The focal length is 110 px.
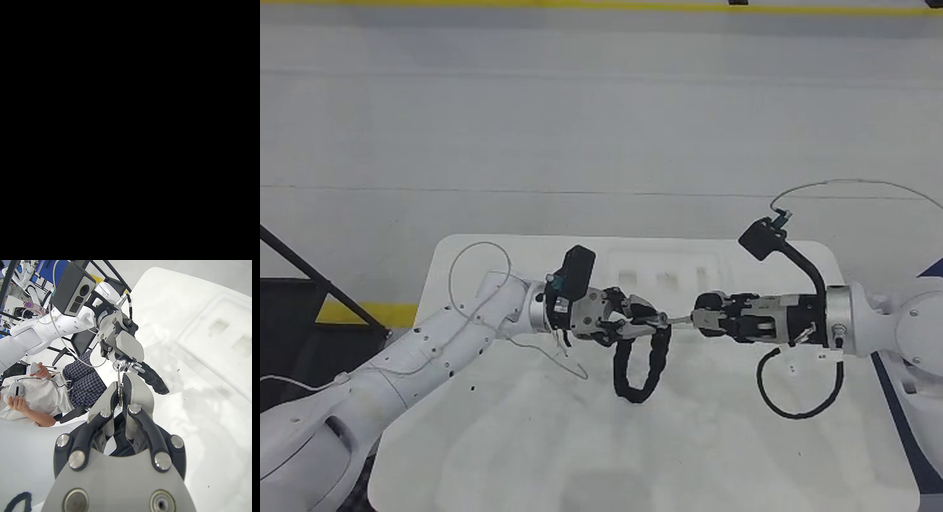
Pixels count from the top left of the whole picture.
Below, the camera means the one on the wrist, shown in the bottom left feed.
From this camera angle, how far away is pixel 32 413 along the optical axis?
0.651m

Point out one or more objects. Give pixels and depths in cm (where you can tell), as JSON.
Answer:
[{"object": "foam tray", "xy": [233, 346], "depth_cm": 30.0}, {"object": "key", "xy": [119, 377]}, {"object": "bench", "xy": [214, 427], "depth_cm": 33.8}, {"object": "black cable", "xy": [153, 377]}, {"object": "round keyhole", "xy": [118, 365], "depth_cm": 16.0}]

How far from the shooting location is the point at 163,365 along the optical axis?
1.460 ft

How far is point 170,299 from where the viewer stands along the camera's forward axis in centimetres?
44.1

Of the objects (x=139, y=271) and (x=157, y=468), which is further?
(x=139, y=271)

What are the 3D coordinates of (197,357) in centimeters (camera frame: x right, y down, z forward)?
(22.1, -8.9, 34.3)

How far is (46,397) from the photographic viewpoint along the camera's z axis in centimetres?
74.6

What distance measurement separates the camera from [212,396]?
34.7 centimetres

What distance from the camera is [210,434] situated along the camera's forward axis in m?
0.342

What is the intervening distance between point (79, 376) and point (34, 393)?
0.990 ft

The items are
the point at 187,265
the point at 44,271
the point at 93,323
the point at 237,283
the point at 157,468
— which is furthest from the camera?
the point at 44,271

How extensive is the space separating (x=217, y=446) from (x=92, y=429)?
1.370 feet

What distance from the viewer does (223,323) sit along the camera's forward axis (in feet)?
1.035

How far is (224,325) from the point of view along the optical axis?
0.314 m

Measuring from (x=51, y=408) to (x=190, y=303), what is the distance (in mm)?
978

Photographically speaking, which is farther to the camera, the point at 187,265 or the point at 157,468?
the point at 187,265

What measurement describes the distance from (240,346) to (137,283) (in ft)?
1.819

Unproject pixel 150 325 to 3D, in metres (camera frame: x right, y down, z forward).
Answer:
(0.106, -0.268, 0.487)
